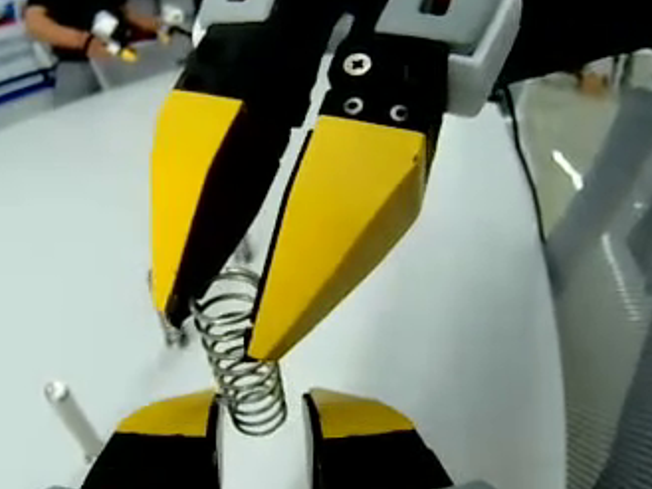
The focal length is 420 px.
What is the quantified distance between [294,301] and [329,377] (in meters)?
0.18

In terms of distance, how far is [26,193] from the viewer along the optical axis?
0.48 metres

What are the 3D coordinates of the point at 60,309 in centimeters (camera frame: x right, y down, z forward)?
(-20.3, 5.7, 27.8)

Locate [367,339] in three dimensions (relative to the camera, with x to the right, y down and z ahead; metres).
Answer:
(0.028, 0.061, 0.265)

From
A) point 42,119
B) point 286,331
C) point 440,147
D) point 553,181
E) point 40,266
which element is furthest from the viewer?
point 553,181

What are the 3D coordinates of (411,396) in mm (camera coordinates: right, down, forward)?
(50, 86, 225)

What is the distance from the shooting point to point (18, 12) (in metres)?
1.63

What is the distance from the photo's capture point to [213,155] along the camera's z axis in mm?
77

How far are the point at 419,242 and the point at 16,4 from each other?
255.6cm

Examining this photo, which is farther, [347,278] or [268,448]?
[268,448]

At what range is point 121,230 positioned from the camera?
38.6 cm

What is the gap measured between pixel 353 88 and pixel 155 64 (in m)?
1.59

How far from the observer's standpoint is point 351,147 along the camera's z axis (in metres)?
0.07

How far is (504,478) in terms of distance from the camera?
17.4 centimetres

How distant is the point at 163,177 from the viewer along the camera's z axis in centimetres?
7.9

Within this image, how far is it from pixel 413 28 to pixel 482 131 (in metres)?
0.62

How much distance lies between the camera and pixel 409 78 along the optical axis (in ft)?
0.24

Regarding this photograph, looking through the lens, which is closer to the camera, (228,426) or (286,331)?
(286,331)

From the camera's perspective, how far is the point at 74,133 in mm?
739

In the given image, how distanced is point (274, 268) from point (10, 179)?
0.68m

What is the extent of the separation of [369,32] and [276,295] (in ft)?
0.18

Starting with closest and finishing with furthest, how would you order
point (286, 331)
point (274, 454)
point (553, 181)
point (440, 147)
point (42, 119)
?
point (286, 331) → point (274, 454) → point (440, 147) → point (42, 119) → point (553, 181)

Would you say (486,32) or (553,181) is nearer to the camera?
(486,32)
